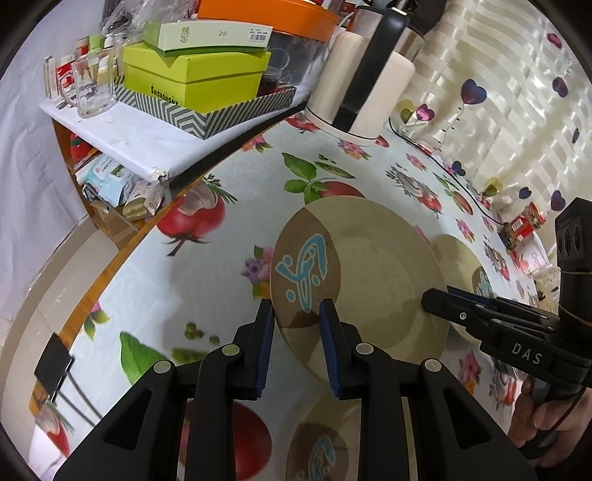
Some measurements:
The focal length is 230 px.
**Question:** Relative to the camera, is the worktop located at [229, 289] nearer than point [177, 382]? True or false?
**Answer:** false

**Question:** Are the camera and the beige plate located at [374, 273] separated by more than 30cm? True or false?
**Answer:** false

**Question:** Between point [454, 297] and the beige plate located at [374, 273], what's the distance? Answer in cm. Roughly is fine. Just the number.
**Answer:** 6

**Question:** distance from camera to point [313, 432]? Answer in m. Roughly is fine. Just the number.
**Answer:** 0.11

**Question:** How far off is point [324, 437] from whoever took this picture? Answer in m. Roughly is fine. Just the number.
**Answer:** 0.11

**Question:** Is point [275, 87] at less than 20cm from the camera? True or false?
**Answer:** false

